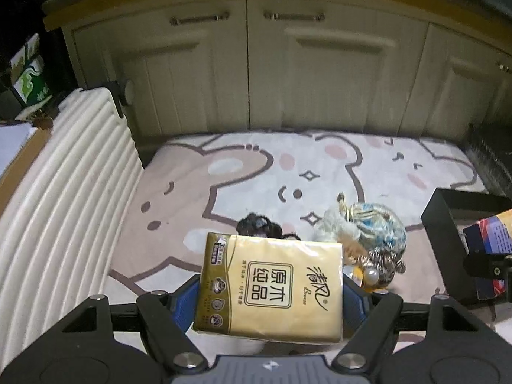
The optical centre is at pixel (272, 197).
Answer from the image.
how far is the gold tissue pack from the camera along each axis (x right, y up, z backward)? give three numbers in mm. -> -3, -36, -130
